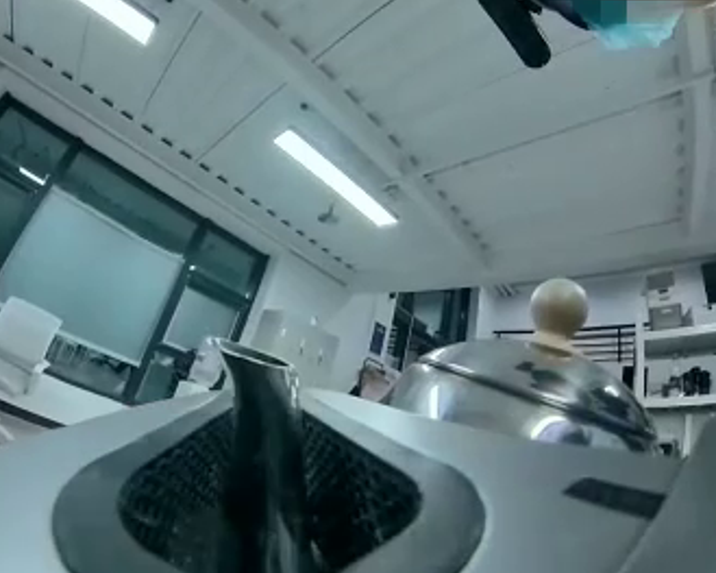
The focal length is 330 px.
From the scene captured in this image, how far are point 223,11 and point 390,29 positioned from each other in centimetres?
91.2

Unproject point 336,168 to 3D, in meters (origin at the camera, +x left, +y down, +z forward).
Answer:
(0.123, -0.781, 2.139)

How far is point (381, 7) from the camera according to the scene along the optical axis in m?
1.385

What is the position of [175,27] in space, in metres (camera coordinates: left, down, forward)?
(1.093, -1.681, 1.503)

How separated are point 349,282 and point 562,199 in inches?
111.00

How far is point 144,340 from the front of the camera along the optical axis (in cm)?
287.9

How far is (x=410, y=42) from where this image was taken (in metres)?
1.564

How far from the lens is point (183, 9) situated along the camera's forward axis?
4.567 ft

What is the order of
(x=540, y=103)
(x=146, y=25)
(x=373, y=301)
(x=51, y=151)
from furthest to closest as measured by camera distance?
(x=373, y=301), (x=51, y=151), (x=540, y=103), (x=146, y=25)

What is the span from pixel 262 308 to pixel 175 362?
113.4cm

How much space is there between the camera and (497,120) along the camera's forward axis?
196.7 cm

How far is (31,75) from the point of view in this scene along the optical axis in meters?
1.610

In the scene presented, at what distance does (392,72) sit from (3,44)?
3.470 m

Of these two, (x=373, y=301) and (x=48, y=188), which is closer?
(x=48, y=188)

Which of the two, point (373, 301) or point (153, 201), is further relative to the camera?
point (373, 301)

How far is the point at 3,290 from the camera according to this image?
1.838 metres

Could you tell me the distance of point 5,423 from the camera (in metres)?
1.541

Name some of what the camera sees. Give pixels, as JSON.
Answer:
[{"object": "domed lid", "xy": [525, 386]}, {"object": "thin steel spout", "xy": [264, 517]}]
